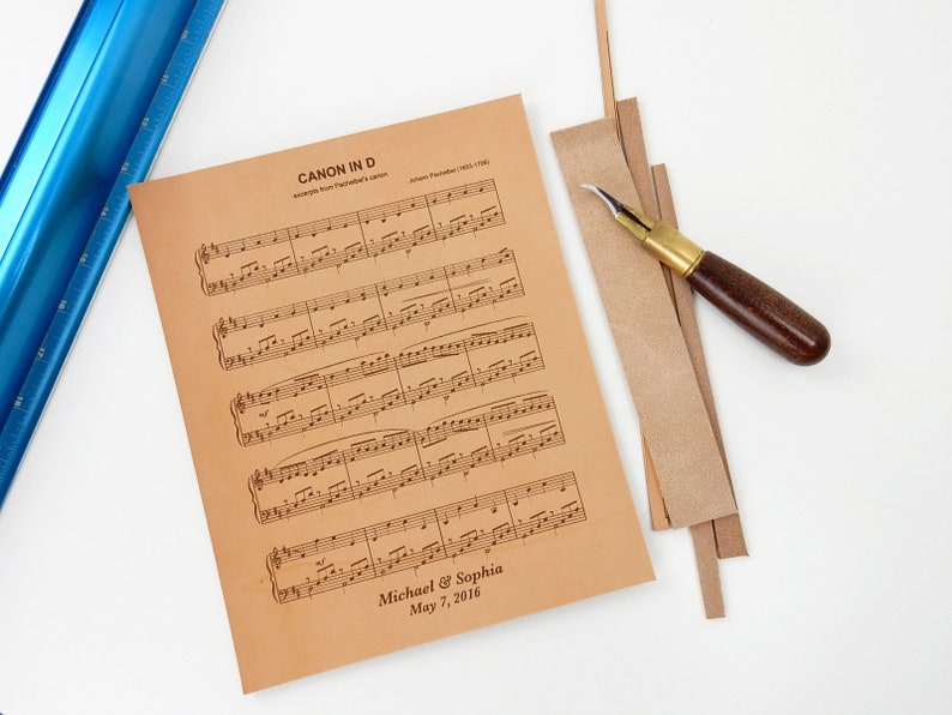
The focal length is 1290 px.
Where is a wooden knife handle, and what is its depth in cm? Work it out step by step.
Pixel: (760, 310)
Edges: (697, 265), (825, 355)
Span in pixels = √((825 - 697)² + (355 - 265)²) = 156 px
Actual span ≈ 7.8 cm
Distance from the camera = focal length × actual span / span in pixels = 1290 × 7.8 / 156 = 64.5 cm
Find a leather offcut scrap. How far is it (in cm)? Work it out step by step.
Pixel: (646, 331)
Edges: (578, 126), (708, 518)
Span in pixels = √((708 - 578)² + (518 - 126)²) = 413 px
Actual span ≈ 21.0 cm
Distance from the camera = focal length × actual span / span in pixels = 1290 × 21.0 / 413 = 65.6 cm
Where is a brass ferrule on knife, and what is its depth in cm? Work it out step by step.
Pixel: (662, 241)
Edges: (618, 211), (697, 264)
Span in pixels = √((697 - 618)² + (264 - 211)²) = 95 px
Actual span ≈ 4.7 cm
Distance from the camera = focal length × actual span / span in pixels = 1290 × 4.7 / 95 = 63.8 cm
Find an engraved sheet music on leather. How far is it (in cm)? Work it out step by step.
Pixel: (385, 390)
Edges: (323, 145), (443, 635)
Span in pixels = √((443 - 323)² + (635 - 145)²) = 504 px
Actual span ≈ 25.3 cm
Distance from the camera = focal length × actual span / span in pixels = 1290 × 25.3 / 504 = 64.8 cm
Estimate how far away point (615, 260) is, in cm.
66.1
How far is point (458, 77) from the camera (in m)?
0.67
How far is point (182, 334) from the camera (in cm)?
64.6
